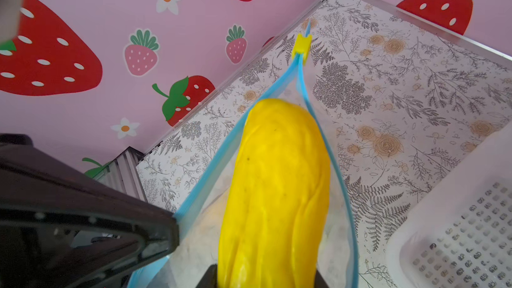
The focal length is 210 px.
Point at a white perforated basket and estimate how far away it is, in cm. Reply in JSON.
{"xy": [476, 253], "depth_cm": 29.5}
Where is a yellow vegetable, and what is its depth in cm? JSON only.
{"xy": [276, 209], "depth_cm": 7.5}
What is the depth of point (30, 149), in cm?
9.7
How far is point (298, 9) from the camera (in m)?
0.613
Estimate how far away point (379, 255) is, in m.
0.327
